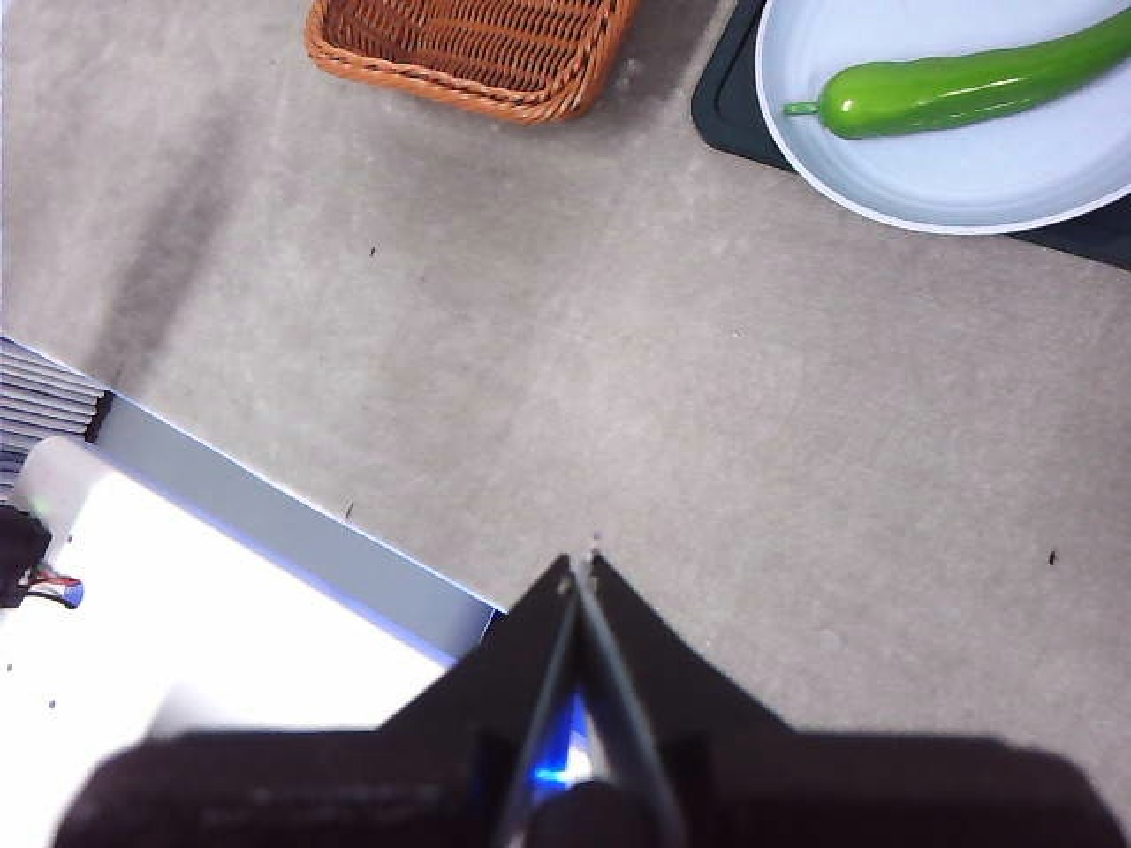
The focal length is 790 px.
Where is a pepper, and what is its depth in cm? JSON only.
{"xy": [937, 92], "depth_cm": 34.4}
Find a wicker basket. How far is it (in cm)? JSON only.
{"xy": [516, 60], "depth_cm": 44.9}
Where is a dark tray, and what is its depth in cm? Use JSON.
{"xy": [725, 105], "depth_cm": 41.1}
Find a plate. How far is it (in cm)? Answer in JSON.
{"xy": [1050, 163], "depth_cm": 34.7}
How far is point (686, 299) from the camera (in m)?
0.402
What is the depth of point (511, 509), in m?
0.415
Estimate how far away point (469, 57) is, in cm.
46.4
